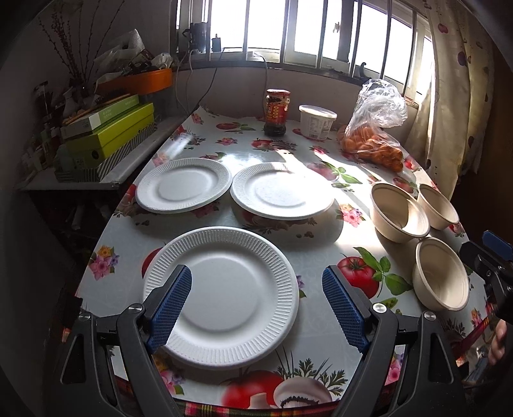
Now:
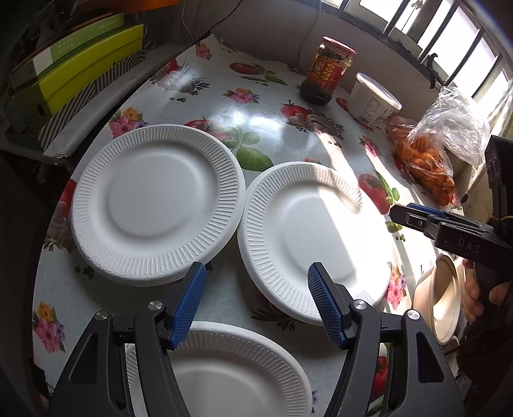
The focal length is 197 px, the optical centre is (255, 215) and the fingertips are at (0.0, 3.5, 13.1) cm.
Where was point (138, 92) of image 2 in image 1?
[164, 145]
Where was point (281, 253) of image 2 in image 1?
[256, 198]
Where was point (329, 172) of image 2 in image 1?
[282, 164]
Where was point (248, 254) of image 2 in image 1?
[235, 196]
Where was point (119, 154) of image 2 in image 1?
[161, 173]
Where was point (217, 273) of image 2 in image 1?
[221, 211]
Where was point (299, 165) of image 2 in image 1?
[262, 164]
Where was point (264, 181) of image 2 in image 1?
[242, 172]
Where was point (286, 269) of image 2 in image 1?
[260, 203]
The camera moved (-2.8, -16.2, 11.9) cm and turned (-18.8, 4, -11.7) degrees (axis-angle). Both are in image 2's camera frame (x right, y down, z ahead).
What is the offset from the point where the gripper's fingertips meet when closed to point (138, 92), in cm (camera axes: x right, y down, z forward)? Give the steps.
In image 1: (164, 145)
Lens distortion: too large to triangulate
Estimated depth ≈ 19.7 cm
Right of the camera ≈ -16.0 cm
Down from the camera ≈ -16.9 cm
Offset = (right, down, depth) − fingertips = (-16.0, -16.9, 19.7) − (0.0, 3.5, 13.1) = (-16.0, -20.4, 6.6) cm
Would the fingertips close on that exact spot? no
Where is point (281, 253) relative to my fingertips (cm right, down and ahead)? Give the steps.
In image 1: (256, 198)
Lens distortion: small
Without the rotation = (256, 198) rotated by (18.8, -4, 11.7) degrees = (252, 128)
Disparity in y = 128 − 253 = -125 px
Pixels from centre = 128 − 215 = -87 px
Depth = (focal length × move down − pixels from centre × move ahead) / disparity = (197 × (-16.2) − (-87) × 11.9) / (-125) = (-3191.4 − (-1035.3)) / (-125) = -2156.1 / (-125) = 17.2 cm
Right of the camera ≈ 2.4 cm
Down from the camera ≈ 3.4 cm
Offset = (right, down, depth) − fingertips = (2.4, 3.4, 17.2) − (0.0, 3.5, 13.1) = (2.4, -0.1, 4.1) cm
Would the fingertips close on that exact spot? no
